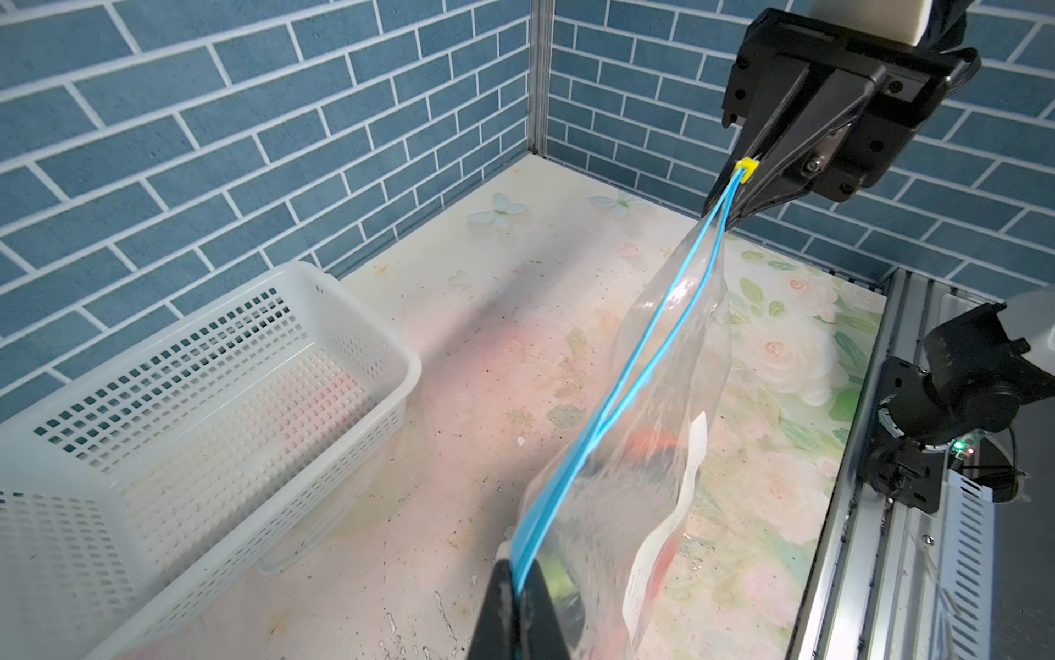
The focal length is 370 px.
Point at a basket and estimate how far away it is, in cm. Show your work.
Location: (162, 468)
Edges: (121, 354), (247, 568)
Apparent span = √((247 - 121)² + (568 - 354)²) = 248 px
Real span ≈ 25.0 cm
Depth = focal length · real span / apparent span = 370 · 25.0 / 248 = 37.3 cm
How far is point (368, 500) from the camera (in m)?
0.406
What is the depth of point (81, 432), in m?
0.365
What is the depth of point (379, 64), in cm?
52.7
